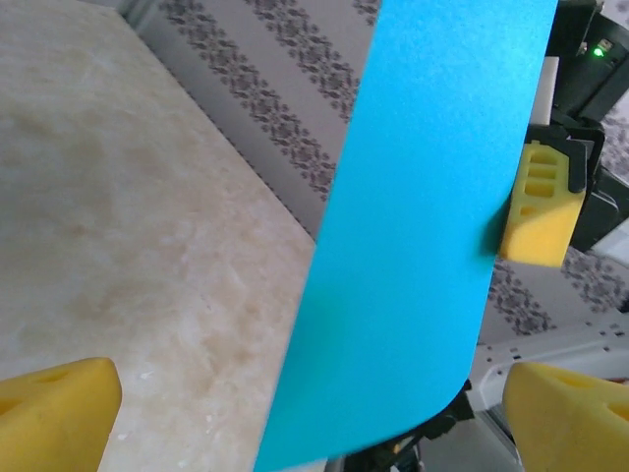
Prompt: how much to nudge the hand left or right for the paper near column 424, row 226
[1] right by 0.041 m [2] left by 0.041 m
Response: [1]

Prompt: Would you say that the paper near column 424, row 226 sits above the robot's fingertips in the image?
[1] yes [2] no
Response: [1]

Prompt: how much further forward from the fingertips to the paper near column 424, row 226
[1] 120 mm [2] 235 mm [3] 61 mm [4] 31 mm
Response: [3]

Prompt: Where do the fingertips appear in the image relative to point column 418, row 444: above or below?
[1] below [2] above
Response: [2]

